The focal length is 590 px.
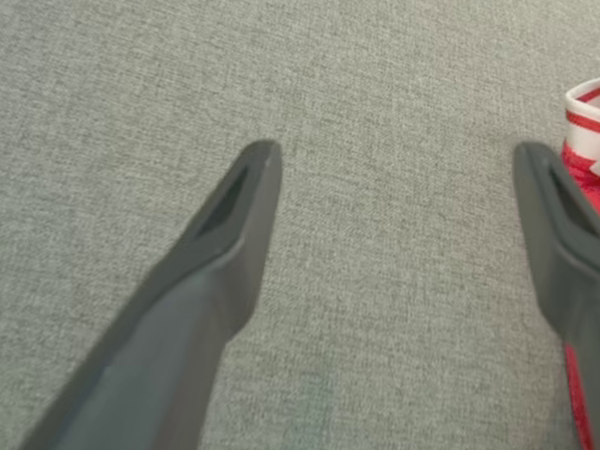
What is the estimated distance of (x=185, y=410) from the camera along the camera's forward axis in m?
0.074

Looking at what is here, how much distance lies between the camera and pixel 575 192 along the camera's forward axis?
0.283 ft

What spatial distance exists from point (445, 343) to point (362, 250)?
1.46 inches

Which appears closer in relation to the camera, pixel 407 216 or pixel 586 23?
pixel 407 216

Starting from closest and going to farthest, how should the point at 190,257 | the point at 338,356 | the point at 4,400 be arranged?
the point at 190,257 → the point at 4,400 → the point at 338,356

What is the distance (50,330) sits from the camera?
0.152 meters

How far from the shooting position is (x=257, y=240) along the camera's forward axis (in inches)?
3.53

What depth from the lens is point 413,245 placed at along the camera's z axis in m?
0.182

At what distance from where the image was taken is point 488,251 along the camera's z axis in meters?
0.189

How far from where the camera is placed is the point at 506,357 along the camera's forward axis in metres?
0.181

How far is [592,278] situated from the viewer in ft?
0.241

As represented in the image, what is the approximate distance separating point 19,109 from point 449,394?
144mm

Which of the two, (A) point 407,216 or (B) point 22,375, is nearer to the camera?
(B) point 22,375

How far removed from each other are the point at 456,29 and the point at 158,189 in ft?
0.439

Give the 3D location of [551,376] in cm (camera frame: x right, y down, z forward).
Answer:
(8.0, 4.8, 18.4)

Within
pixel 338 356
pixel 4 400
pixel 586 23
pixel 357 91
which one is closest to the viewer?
pixel 4 400

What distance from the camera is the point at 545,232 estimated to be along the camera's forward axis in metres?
0.082

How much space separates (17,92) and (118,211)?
1.71 inches

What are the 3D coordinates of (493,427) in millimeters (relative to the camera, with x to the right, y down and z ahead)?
(57, 60, 175)

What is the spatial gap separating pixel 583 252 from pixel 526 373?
4.67 inches

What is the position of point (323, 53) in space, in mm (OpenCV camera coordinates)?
(8, -59, 196)

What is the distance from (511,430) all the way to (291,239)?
0.087 metres

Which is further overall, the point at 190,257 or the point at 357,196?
the point at 357,196
